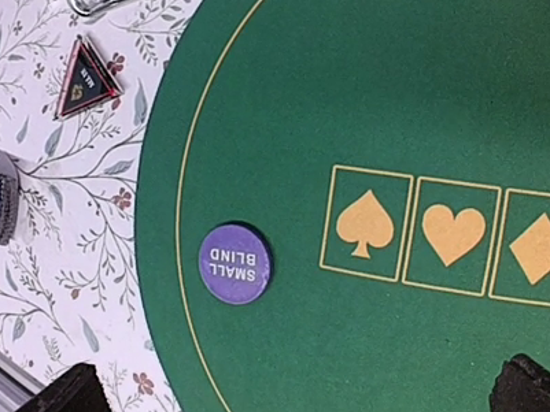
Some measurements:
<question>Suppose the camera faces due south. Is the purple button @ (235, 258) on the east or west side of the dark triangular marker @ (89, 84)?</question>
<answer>west</answer>
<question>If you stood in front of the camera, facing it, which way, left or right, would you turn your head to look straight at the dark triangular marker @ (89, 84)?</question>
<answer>right</answer>
